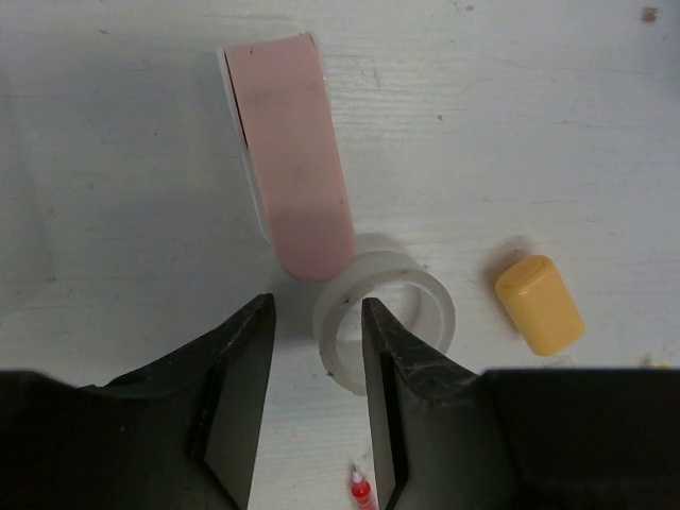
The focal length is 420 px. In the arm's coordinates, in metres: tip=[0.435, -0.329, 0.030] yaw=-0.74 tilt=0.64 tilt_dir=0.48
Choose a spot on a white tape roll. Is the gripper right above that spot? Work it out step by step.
White tape roll: at (376, 270)
Where the gripper would land: (317, 305)
Offset right in the picture ≈ 0.019 m
Offset up in the picture ≈ 0.015 m
Picture right, in the arm's axes = (cos(yaw), sin(yaw)) = (cos(-0.74), sin(-0.74)) = (0.738, -0.674)
Picture up, in the arm's axes = (-sin(yaw), cos(yaw)) = (0.674, 0.738)
Move = offset right × picture right + offset up × picture up = 0.019 × (0.738, -0.674) + 0.015 × (0.674, 0.738) = (0.024, -0.002) m
Target = tip + move = (0.435, -0.329) + (0.024, -0.002) = (0.459, -0.331) m
Distance to move = √(0.024² + (-0.002)²) = 0.024 m
Lined up (within 0.02 m)? 0.024 ≥ 0.02, so no
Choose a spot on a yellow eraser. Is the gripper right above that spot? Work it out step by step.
Yellow eraser: at (532, 291)
Where the gripper would land: (317, 305)
Offset right in the picture ≈ 0.079 m
Offset up in the picture ≈ 0.003 m
Picture right, in the arm's axes = (cos(yaw), sin(yaw)) = (cos(-0.74), sin(-0.74)) = (0.738, -0.674)
Picture up, in the arm's axes = (-sin(yaw), cos(yaw)) = (0.674, 0.738)
Move = offset right × picture right + offset up × picture up = 0.079 × (0.738, -0.674) + 0.003 × (0.674, 0.738) = (0.060, -0.051) m
Target = tip + move = (0.435, -0.329) + (0.060, -0.051) = (0.495, -0.380) m
Distance to move = √(0.060² + (-0.051)²) = 0.079 m
Lined up (within 0.02 m)? 0.079 ≥ 0.02, so no
